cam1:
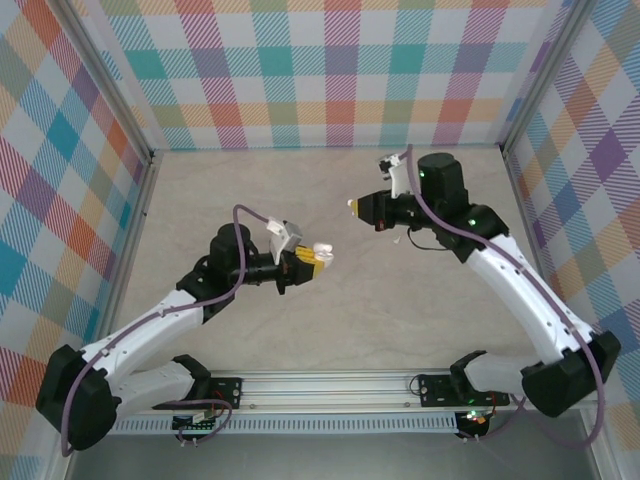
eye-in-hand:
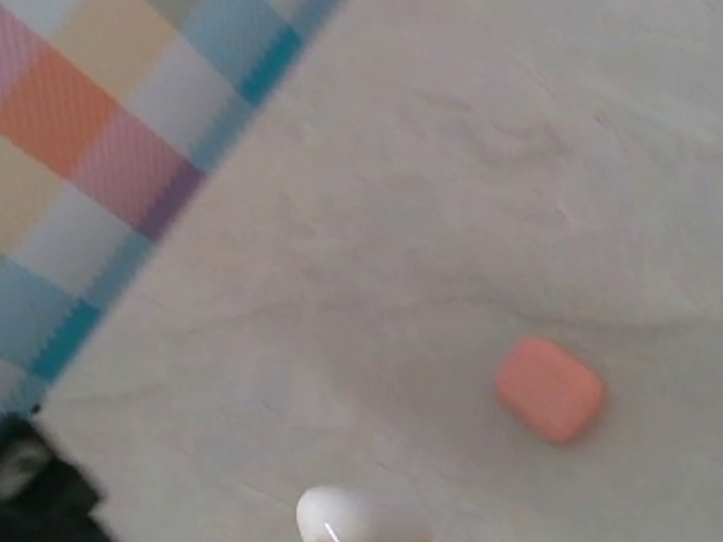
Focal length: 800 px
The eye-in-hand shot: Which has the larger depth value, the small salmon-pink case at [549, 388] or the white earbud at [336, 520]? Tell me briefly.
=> The small salmon-pink case, by depth.
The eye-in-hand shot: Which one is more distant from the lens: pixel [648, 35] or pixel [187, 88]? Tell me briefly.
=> Pixel [187, 88] sits farther back.
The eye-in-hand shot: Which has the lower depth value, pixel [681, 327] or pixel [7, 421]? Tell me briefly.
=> Pixel [7, 421] is closest.
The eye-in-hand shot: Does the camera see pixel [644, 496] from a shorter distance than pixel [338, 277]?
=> yes
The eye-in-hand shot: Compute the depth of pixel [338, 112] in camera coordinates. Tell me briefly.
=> Somewhere near 68.0 centimetres.
